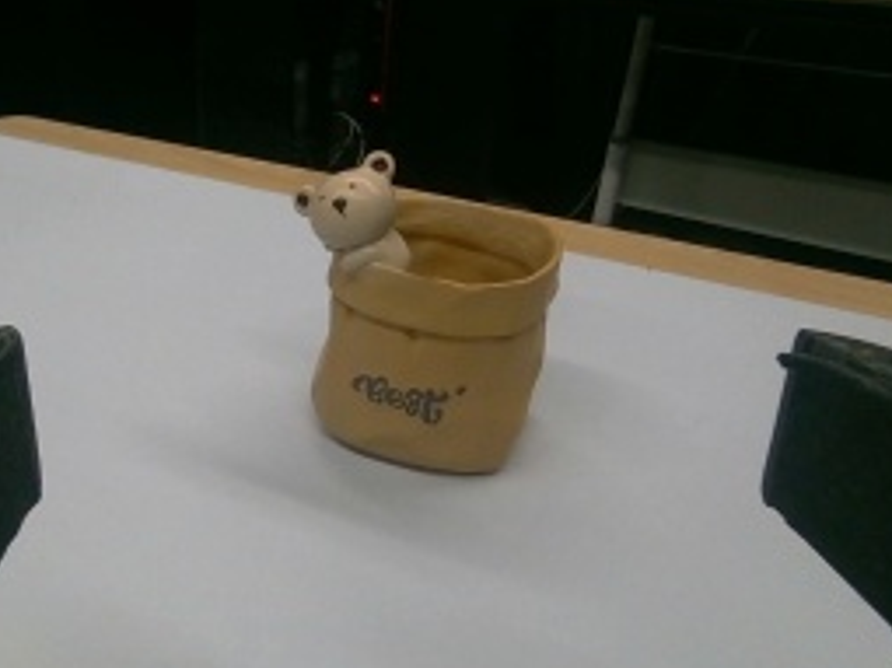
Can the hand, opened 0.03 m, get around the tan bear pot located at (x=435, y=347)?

no

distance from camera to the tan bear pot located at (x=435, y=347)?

0.240 m

